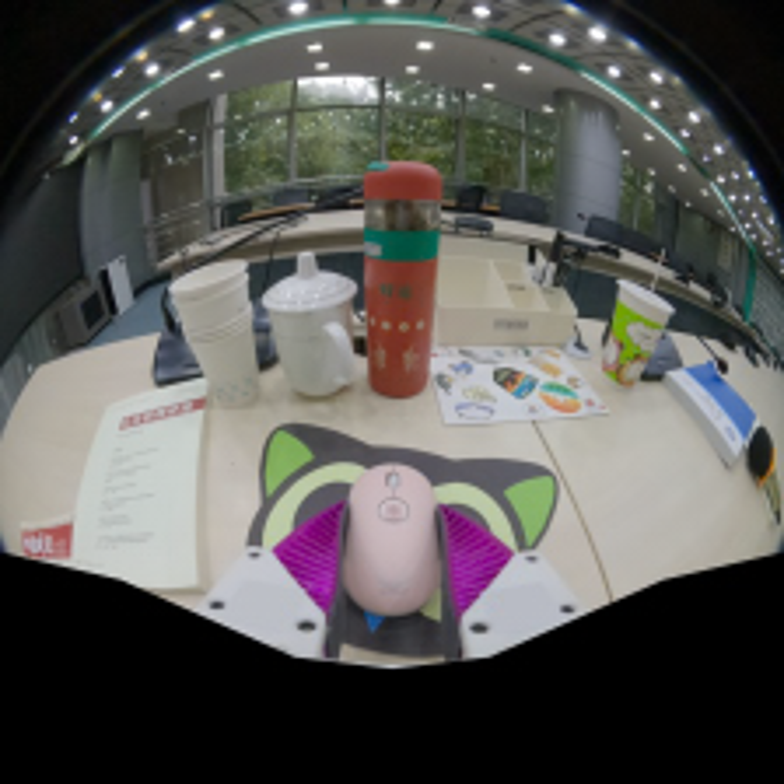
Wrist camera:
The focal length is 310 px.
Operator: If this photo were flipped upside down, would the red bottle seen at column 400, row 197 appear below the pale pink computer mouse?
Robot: yes
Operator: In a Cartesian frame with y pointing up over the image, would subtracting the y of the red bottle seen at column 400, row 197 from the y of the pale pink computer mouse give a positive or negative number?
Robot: negative
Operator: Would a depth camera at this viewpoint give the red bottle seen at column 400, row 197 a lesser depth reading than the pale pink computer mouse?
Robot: no
